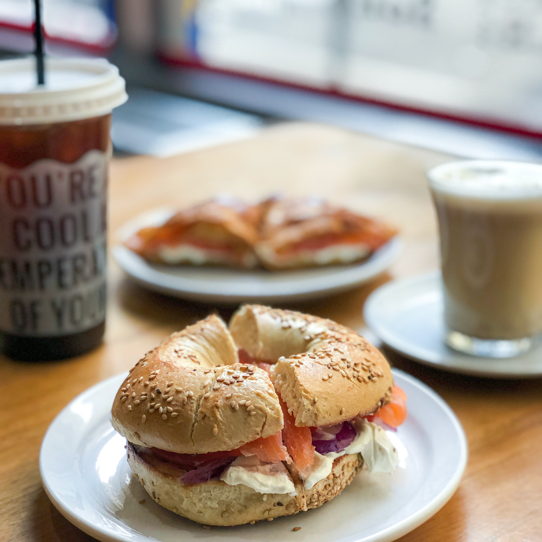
**Question:** Please check if the sesame seed bagel sandwich at <257, 416>'s width goes beyond 27 cm. Yes or no?
**Answer:** no

**Question:** Checking: how far is the white ceramic plate at <244, 280> from the red onion slice at <206, 471>? (Unit: centimeters) No need to be exact. Just the number.
**Answer:** 27

**Question:** What is the length of the white ceramic plate at <244, 280> at its widest or tallest, whichever is longer? (Unit: centimeters) No need to be exact. Just the number.
**Answer:** 16

**Question:** Compare the depth of the white ceramic plate at <244, 280> and the red onion slice at <206, 471>. Which is farther?
**Answer:** white ceramic plate

**Question:** I need the width of the bagel top half at <196, 395>. (Unit: centimeters) No need to be exact. Just the number.
**Answer:** 6

